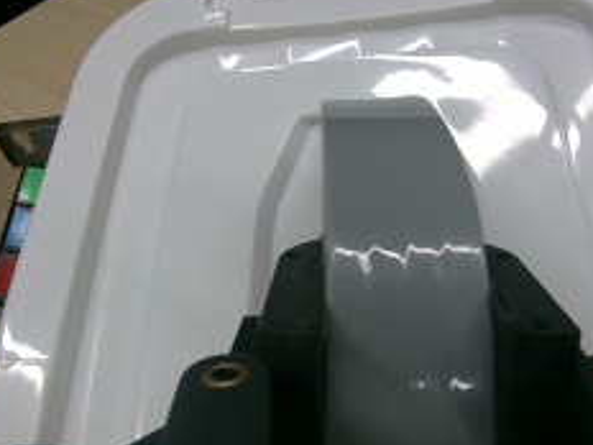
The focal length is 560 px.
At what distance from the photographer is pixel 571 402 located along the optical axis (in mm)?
67

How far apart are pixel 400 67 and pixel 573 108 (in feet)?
0.16

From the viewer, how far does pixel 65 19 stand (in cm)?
60.5

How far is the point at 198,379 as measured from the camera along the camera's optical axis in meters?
0.07

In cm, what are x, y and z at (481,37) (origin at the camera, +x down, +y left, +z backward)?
(-5.4, -5.4, -16.1)

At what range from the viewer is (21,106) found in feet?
1.71

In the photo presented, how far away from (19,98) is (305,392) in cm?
53.8

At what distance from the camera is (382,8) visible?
16.5cm

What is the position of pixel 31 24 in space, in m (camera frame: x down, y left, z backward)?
(-0.204, 0.271, -0.605)

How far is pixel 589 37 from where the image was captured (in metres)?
0.15

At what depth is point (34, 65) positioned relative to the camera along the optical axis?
55.9cm

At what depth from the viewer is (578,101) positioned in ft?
0.46

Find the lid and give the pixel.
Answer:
[210, 162]

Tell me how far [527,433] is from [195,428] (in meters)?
0.04
